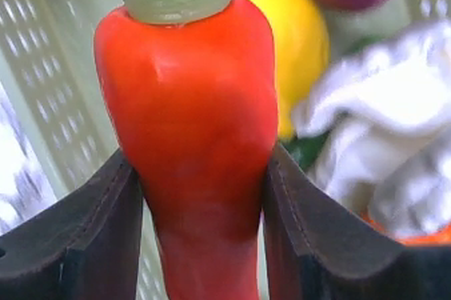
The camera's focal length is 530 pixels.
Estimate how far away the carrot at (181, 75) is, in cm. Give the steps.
Real size ≈ 3.5 cm
Opposite edges: (100, 84), (274, 65)
Size in the image = √((274 − 100)² + (84 − 65)²) = 175 px
Depth = focal length × real size / size in the image = 530 × 3.5 / 175 = 10.6 cm
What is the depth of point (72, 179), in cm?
21.7
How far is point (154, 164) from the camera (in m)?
0.110
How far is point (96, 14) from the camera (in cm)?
28.2
